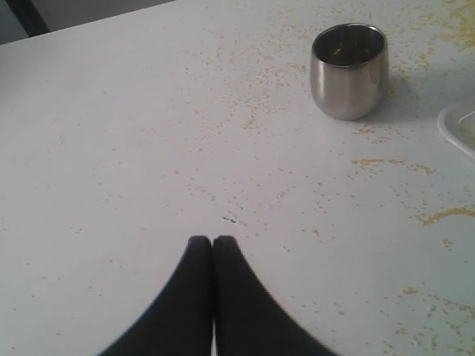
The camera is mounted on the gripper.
[request] What gripper opening do I need for the steel cup? Answer in cm. Leave out the unit.
[reply] 7.0
